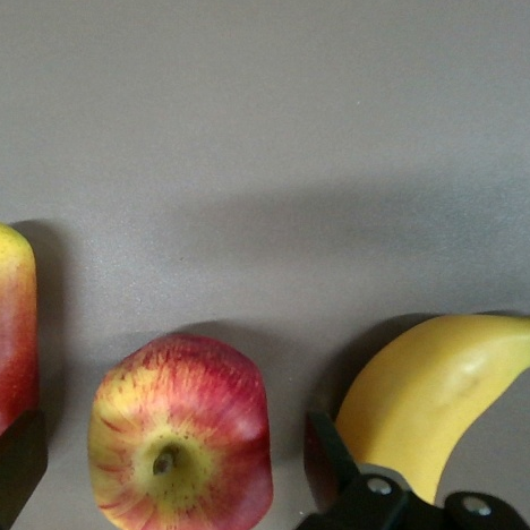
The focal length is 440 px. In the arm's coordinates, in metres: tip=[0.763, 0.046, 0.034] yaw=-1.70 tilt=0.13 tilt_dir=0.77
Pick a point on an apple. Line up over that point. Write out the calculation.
Apple: pixel (179, 436)
Going straight down, the gripper lands at: (175, 435)
Error right in the image ≈ 0.006 m
Error up in the image ≈ 0.010 m
Image right, in the arm's axes = (cos(yaw), sin(yaw)) = (cos(-1.70), sin(-1.70)) = (-0.129, -0.992)
Image up, in the arm's axes = (-sin(yaw), cos(yaw)) = (0.992, -0.129)
Move = error right × image right + error up × image up = 0.006 × (-0.129, -0.992) + 0.010 × (0.992, -0.129) = (0.009, -0.007) m
Goal = tip + move = (0.763, 0.046) + (0.009, -0.007) = (0.772, 0.039) m
Length of the move = √(0.009² + (-0.007)²) = 0.011 m
Lined up before moving (within 0.02 m)? 0.011 < 0.02, so yes
